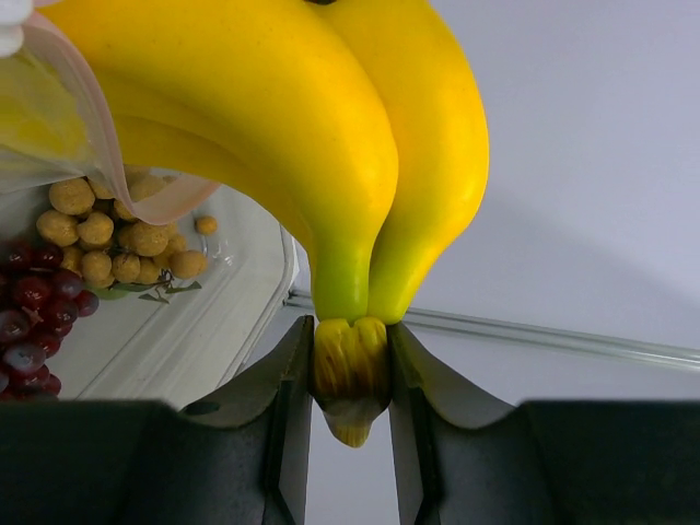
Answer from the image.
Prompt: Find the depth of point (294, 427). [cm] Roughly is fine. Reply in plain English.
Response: The z-distance from the camera to point (294, 427) is 9 centimetres.

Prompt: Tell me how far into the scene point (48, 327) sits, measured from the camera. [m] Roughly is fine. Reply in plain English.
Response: From the lens, point (48, 327) is about 0.28 metres away.

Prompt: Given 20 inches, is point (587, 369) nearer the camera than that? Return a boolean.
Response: false

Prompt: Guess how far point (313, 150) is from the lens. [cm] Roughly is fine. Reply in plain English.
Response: From the lens, point (313, 150) is about 10 centimetres away.

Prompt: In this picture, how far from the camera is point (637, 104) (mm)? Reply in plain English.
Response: Point (637, 104) is at a depth of 523 millimetres.

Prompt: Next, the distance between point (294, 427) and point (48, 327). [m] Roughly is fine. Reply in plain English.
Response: The actual distance between point (294, 427) and point (48, 327) is close to 0.27 metres.

